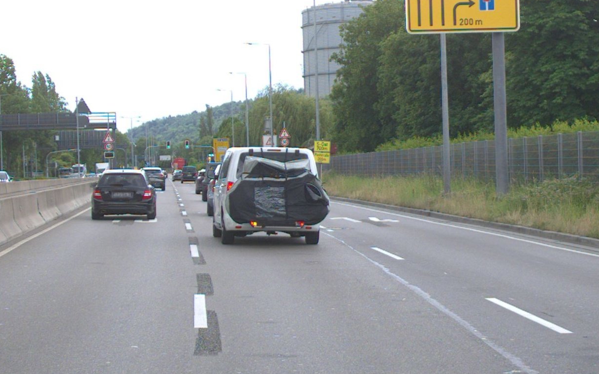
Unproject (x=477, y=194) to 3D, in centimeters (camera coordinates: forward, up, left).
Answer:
(5062, -24, -534)

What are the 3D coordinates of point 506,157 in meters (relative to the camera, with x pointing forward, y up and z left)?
(55.23, 0.99, -6.79)

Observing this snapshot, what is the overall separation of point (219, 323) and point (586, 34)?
59.1 metres

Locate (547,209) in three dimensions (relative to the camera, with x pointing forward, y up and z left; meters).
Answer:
(38.27, -0.51, -5.63)

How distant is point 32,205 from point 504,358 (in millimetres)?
24693

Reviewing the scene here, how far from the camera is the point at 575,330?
1557 centimetres

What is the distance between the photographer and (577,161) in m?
44.0

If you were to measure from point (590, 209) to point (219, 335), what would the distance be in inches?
823

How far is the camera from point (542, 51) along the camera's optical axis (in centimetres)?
7387

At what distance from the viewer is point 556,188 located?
42020 millimetres

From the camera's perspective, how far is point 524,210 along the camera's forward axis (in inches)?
1621

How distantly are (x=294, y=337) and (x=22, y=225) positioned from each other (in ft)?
61.9

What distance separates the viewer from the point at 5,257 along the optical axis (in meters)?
26.6

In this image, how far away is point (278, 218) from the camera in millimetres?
29781

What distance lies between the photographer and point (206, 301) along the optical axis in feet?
61.5

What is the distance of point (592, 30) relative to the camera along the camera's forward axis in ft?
238
